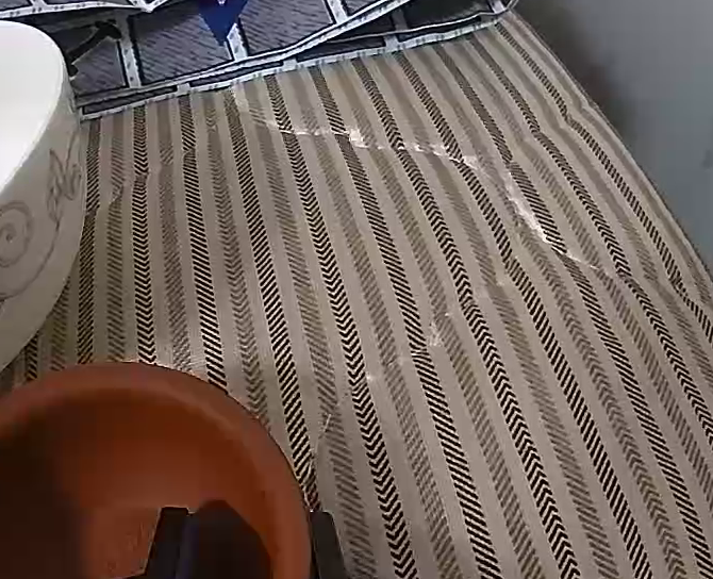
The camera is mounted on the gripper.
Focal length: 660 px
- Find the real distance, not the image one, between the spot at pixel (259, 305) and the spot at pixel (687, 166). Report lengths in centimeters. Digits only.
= 29.2
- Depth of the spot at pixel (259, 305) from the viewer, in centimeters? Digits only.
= 16.4
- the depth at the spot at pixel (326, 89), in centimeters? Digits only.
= 22.1
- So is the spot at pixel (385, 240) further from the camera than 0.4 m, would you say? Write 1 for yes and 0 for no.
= 0
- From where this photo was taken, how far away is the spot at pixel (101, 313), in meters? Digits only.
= 0.163
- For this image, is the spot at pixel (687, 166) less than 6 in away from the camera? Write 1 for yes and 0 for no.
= 0
